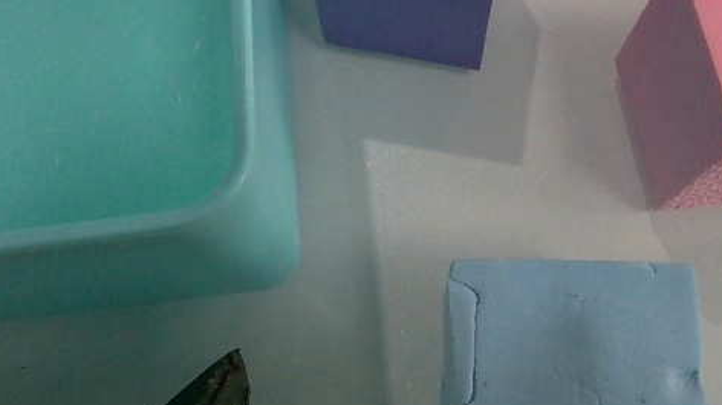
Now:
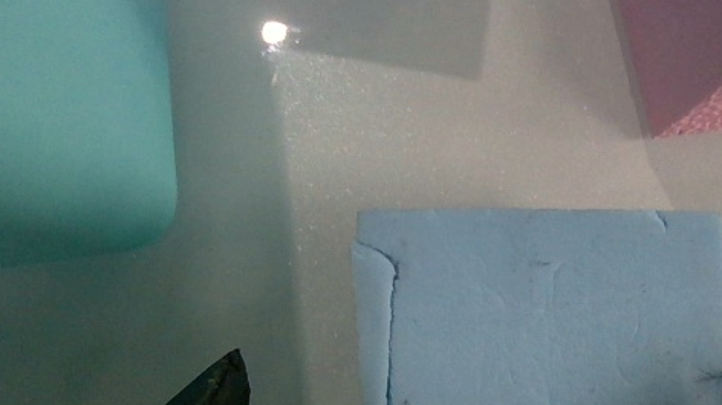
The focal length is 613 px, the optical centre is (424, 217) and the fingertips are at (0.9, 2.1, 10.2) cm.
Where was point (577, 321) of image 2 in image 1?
[596, 334]
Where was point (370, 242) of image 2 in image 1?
[461, 279]
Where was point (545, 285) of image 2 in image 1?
[575, 309]
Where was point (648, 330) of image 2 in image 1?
[644, 341]
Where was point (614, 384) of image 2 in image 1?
[621, 375]
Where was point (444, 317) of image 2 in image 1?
[509, 329]
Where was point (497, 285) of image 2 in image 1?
[544, 309]
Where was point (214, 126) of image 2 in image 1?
[323, 198]
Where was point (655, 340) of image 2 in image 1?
[648, 347]
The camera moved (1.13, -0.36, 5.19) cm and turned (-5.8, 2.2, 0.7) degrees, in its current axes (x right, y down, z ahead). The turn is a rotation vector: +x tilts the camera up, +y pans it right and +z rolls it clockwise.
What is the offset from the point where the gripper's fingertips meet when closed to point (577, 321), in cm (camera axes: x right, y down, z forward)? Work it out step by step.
In image 1: (596, 334)
Lens distortion: small
Corrected for the turn = (596, 334) rotated by (5.8, -2.2, -0.7) degrees = (570, 268)
Parallax in y = 268 - 321 = -53 px
Pixels from centre = 268 - 217 = 51 px
Depth = (focal length · move down - pixels from centre · move ahead) / parallax = (613 · (-0.36) - 51 · 5.19) / (-53) = (-220.68 - 264.69) / (-53) = -485.37 / (-53) = 9.2 cm
Right of the camera = (x - centre x) · depth / focal length = (577 - 424) · 9.2 / 613 = 2.3 cm
Down from the camera = (y - centre y) · depth / focal length = (321 - 217) · 9.2 / 613 = 1.6 cm
From the fingertips = (right, down, depth) - fingertips = (2.3, 1.6, 9.2) - (0.9, 2.1, 10.2) = (1.4, -0.5, -1.0) cm
Between the fingers? maybe
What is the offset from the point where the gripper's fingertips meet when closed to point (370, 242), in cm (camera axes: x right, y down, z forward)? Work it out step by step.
In image 1: (461, 279)
Lens distortion: small
Corrected for the turn = (461, 279) rotated by (5.8, -2.2, -0.7) degrees = (438, 216)
Parallax in x = 438 - 370 = 68 px
Pixels from centre = 438 - 424 = 14 px
Depth = (focal length · move right - pixels from centre · move ahead) / parallax = (613 · 1.13 - 14 · 5.19) / 68 = (692.69 - 72.66) / 68 = 620.03 / 68 = 9.1 cm
Right of the camera = (x - centre x) · depth / focal length = (370 - 424) · 9.1 / 613 = -0.8 cm
Down from the camera = (y - centre y) · depth / focal length = (242 - 217) · 9.1 / 613 = 0.4 cm
From the fingertips = (right, down, depth) - fingertips = (-0.8, 0.4, 9.1) - (0.9, 2.1, 10.2) = (-1.7, -1.7, -1.1) cm
Between the fingers? no
